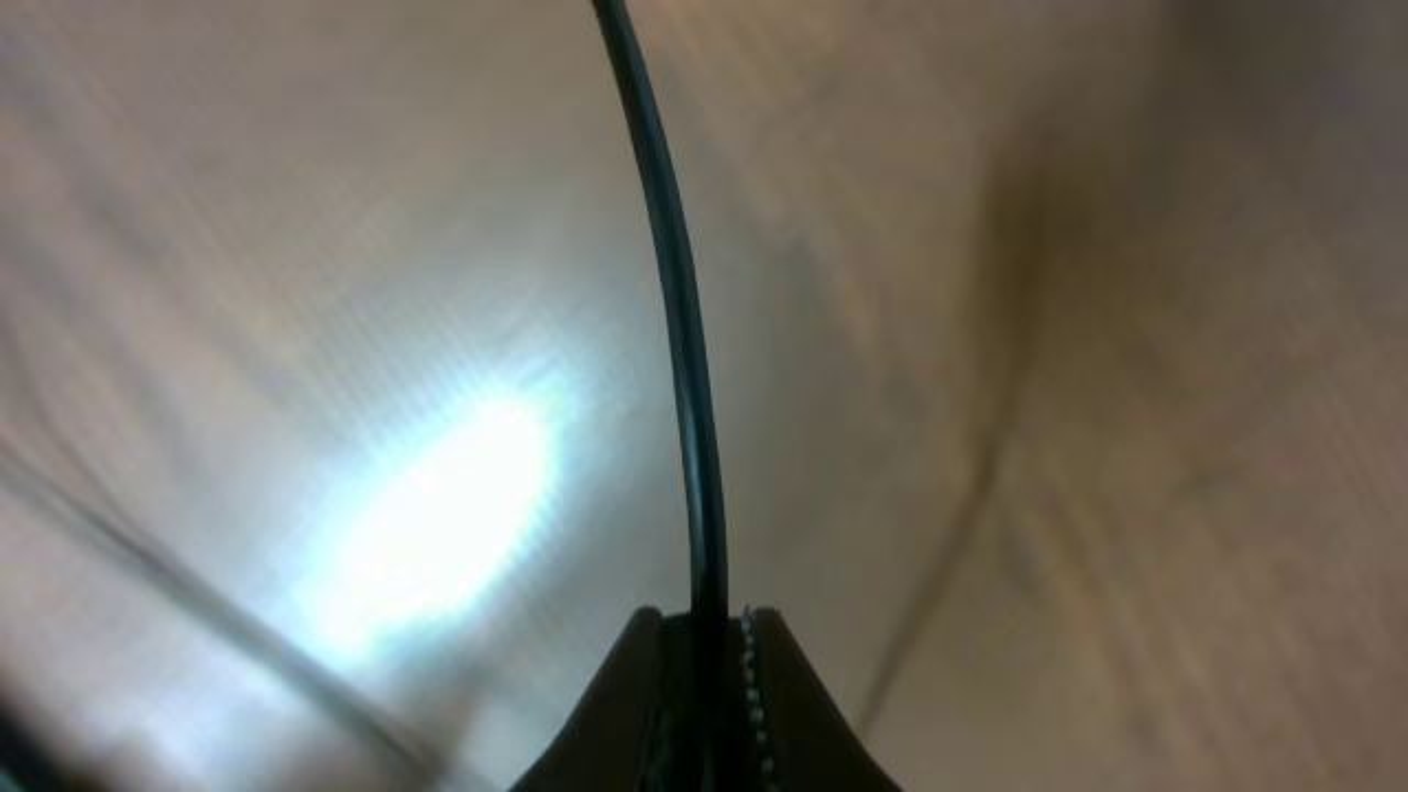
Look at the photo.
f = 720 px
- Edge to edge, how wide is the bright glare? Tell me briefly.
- Best guess: 54 mm.
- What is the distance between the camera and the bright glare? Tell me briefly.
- Depth: 279 mm.
